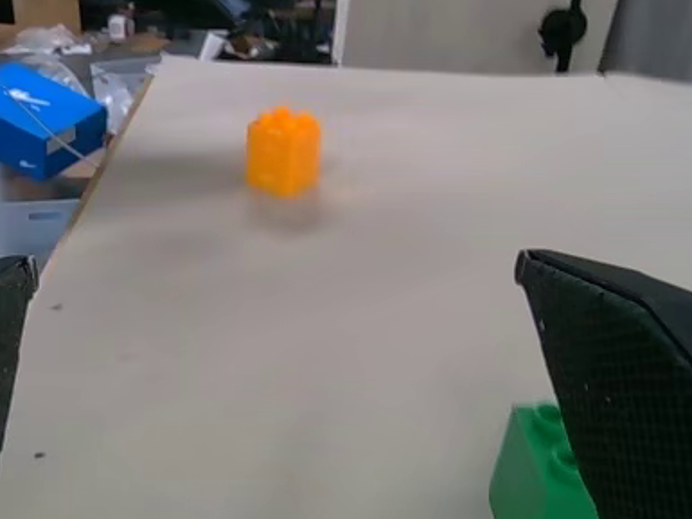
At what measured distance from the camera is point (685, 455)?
7.3 centimetres

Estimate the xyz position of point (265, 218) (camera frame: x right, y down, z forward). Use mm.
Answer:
(-44, -23, 380)

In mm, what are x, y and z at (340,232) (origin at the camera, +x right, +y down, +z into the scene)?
(-3, -15, 374)

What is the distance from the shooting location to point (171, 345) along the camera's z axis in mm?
277

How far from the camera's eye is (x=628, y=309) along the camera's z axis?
0.268 feet

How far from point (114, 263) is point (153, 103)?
0.722 feet

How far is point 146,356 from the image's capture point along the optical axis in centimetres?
27.0

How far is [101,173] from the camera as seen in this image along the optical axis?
402 mm

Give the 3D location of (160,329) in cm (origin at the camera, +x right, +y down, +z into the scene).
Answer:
(-7.6, 2.8, 28.6)

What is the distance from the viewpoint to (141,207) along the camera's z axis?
37.4 centimetres

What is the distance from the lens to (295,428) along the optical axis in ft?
0.814

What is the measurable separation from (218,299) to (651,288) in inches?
9.61

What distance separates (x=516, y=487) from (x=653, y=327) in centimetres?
14.7

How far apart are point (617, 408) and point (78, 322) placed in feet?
0.797

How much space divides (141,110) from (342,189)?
175mm

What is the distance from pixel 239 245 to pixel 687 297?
285 millimetres

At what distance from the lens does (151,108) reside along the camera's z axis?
1.635ft

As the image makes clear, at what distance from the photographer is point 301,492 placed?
22.5 cm
